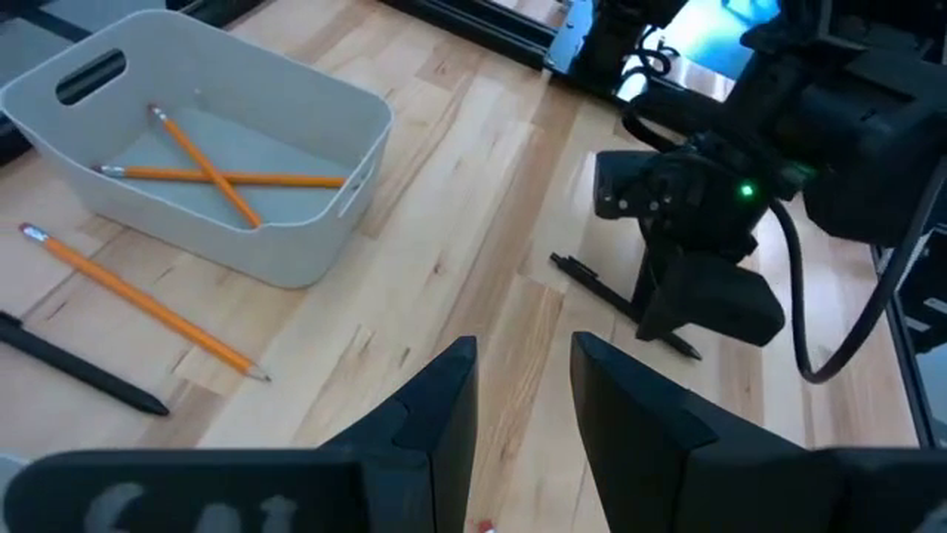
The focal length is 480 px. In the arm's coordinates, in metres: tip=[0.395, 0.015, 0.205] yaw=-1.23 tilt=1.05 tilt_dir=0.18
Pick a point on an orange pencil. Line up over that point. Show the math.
Orange pencil: pixel (142, 172)
Going straight down, the gripper lands at: (398, 530)
Error right in the picture ~ -0.211 m
Error up in the picture ~ 0.216 m
Picture right, in the arm's axes = (cos(yaw), sin(yaw)) = (cos(-1.23), sin(-1.23)) = (0.334, -0.942)
Picture up, in the arm's axes = (-sin(yaw), cos(yaw)) = (0.942, 0.334)
Move = error right * picture right + error up * picture up = -0.211 * (0.334, -0.942) + 0.216 * (0.942, 0.334) = (0.133, 0.271) m
New position = tip + move = (0.395, 0.015) + (0.133, 0.271) = (0.528, 0.286) m
Distance to move = sqrt(0.133**2 + 0.271**2) = 0.302 m
Lined up before the move (within 0.02 m)? 0.302 >= 0.02, so no
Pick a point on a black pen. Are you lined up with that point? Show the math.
Black pen: pixel (18, 338)
Going straight down, the gripper lands at: (398, 530)
Error right in the picture ~ -0.223 m
Error up in the picture ~ 0.082 m
Picture right, in the arm's axes = (cos(yaw), sin(yaw)) = (cos(-1.23), sin(-1.23)) = (0.334, -0.942)
Picture up, in the arm's axes = (-sin(yaw), cos(yaw)) = (0.942, 0.334)
Move = error right * picture right + error up * picture up = -0.223 * (0.334, -0.942) + 0.082 * (0.942, 0.334) = (0.003, 0.237) m
New position = tip + move = (0.395, 0.015) + (0.003, 0.237) = (0.398, 0.252) m
Distance to move = sqrt(0.003**2 + 0.237**2) = 0.237 m
Lined up (within 0.02 m)? 0.237 >= 0.02, so no
